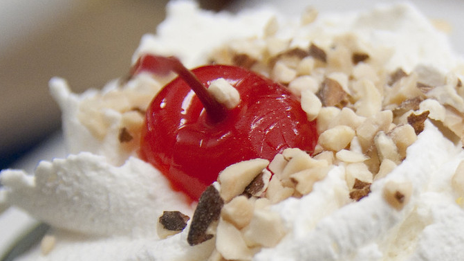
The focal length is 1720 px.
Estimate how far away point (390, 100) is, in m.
0.28
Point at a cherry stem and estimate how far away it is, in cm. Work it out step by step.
Position in the image: (186, 76)
Edge pixels: (141, 55), (229, 112)
Size in pixels = √((229 − 141)² + (112 − 55)²) = 105 px
Actual size ≈ 1.6 cm
Distance = focal length × actual size ÷ size in pixels = 1720 × 1.6 ÷ 105 = 26.2 cm
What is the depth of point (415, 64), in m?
0.29
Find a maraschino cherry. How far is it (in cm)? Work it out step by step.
Position in the image: (216, 124)
Edge pixels: (144, 124), (312, 121)
Size in pixels = √((312 − 144)² + (124 − 121)²) = 168 px
Actual size ≈ 2.6 cm
Distance = focal length × actual size ÷ size in pixels = 1720 × 2.6 ÷ 168 = 26.6 cm
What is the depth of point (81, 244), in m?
0.27
